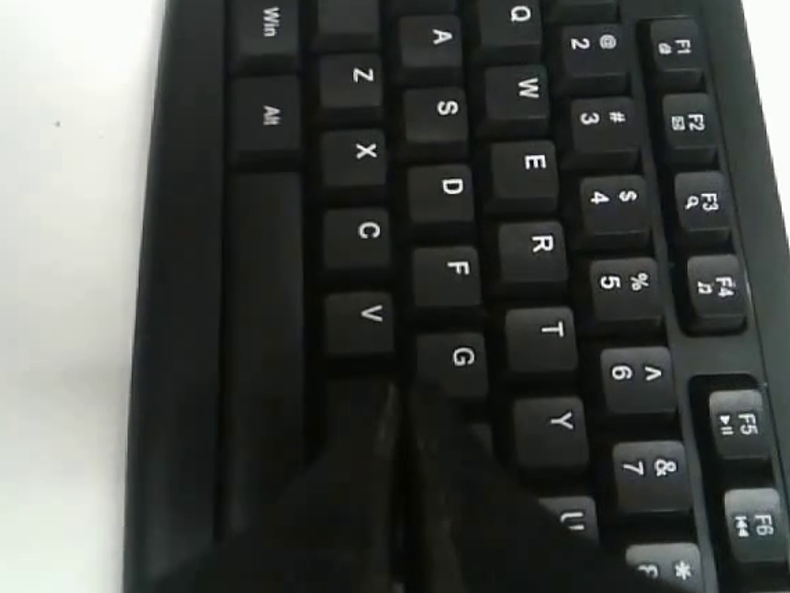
the keyboard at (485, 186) relative to the jaws, all three axes please
Give it in inches. 0.7 to the right, 1.6 up and 1.8 forward
